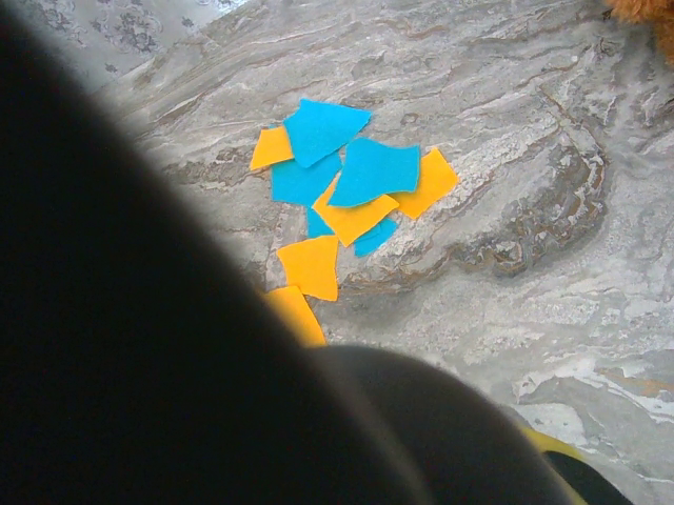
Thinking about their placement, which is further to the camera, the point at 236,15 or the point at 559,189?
the point at 236,15

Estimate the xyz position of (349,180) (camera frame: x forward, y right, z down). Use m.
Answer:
(0.320, 0.008, -0.056)

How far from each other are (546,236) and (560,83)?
0.120m

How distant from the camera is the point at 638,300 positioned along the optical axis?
0.227 m

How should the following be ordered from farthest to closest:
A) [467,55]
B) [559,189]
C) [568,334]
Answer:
[467,55]
[559,189]
[568,334]

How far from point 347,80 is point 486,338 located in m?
0.255

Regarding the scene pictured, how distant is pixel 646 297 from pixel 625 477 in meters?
0.095

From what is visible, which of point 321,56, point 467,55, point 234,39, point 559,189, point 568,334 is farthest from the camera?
point 234,39

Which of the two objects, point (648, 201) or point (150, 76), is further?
point (150, 76)

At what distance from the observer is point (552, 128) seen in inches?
11.13

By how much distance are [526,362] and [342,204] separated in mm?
163

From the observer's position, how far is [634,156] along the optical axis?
0.256 m

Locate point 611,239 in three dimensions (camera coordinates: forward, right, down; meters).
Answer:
(0.244, 0.163, -0.008)

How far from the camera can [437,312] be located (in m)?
0.266

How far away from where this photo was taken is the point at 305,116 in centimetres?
37.0

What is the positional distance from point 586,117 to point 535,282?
12.3cm

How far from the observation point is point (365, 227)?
1.001ft

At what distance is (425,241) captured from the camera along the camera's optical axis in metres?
0.287

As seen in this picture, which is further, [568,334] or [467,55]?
[467,55]

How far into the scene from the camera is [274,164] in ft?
1.194

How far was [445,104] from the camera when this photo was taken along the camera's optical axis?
32.2 centimetres

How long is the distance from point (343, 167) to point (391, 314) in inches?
4.88

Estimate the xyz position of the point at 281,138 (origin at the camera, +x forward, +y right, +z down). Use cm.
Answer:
(37.0, -5.1, -10.3)
